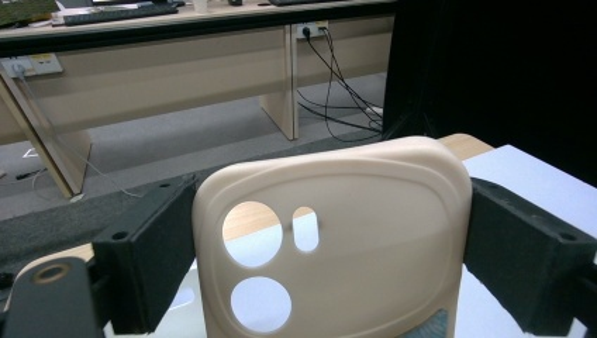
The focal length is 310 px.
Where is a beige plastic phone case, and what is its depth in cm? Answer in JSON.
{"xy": [385, 190], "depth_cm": 8.3}
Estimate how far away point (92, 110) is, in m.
1.371
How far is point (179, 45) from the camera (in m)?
1.348
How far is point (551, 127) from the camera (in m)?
0.948
